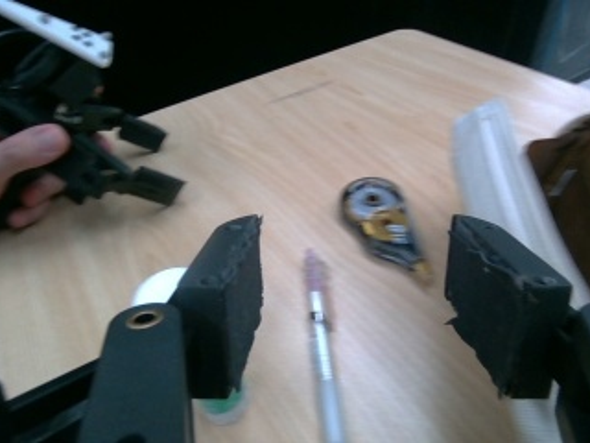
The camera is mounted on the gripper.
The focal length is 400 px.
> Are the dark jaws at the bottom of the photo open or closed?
Open
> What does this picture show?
A gripper's dark jaws are over a light wood-grain table with a pen, a correction tape dispenser and a white-topped container on it, while a hand holds another black gripper-like device at the left.
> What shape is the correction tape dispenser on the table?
Teardrop, rounded at one end
> The spot at (498, 174) — depth in mm?
163
> Say how far the spot at (498, 174) is from the spot at pixel (47, 253). Answer in mm.
311
